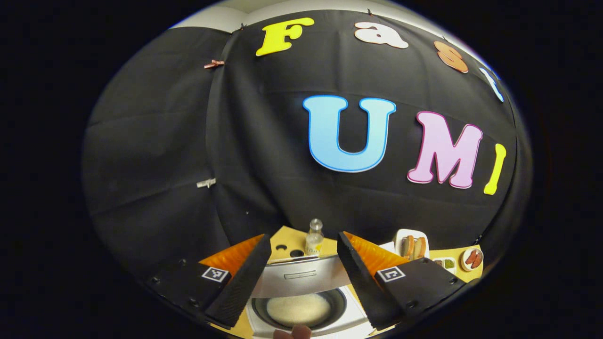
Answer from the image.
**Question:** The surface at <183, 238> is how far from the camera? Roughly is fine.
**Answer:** Approximately 20 in.

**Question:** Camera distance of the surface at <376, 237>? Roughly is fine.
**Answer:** Around 21 in.

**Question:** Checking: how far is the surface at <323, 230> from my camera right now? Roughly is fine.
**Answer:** It's about 24 in away.

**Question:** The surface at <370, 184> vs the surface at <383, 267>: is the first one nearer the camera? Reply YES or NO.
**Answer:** NO

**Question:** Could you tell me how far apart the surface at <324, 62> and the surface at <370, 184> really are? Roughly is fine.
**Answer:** roughly 21 in

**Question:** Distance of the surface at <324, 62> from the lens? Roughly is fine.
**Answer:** It's 16 in away.

